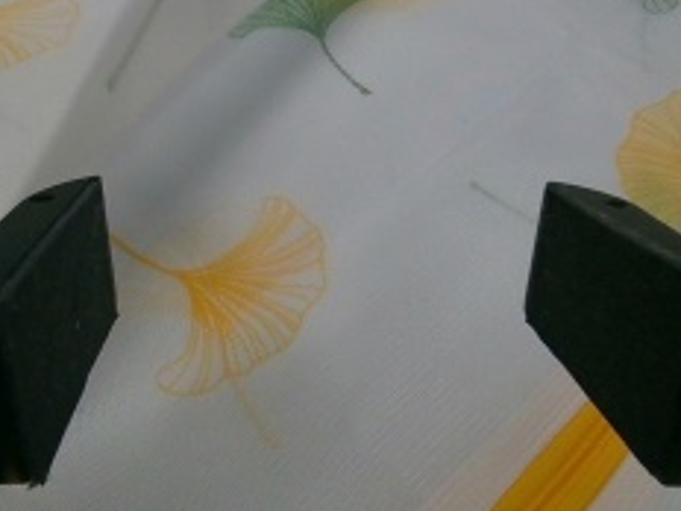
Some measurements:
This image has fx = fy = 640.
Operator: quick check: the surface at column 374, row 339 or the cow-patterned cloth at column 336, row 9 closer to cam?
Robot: not visible
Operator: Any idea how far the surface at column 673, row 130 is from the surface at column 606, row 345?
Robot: roughly 116 millimetres
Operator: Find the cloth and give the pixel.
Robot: column 362, row 180
